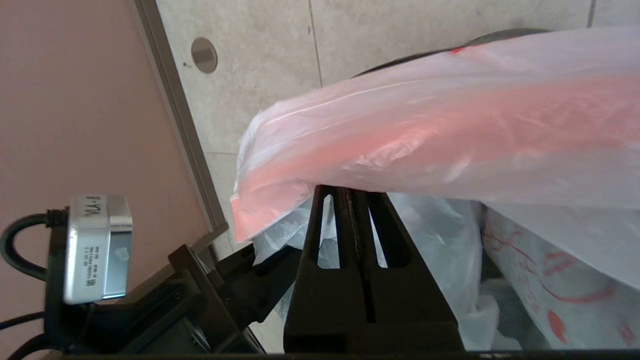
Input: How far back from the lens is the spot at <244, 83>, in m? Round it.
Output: 0.53
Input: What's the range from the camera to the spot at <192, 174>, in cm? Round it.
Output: 66
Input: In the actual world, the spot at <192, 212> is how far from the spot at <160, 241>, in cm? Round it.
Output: 8
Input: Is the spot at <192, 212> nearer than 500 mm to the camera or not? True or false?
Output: false
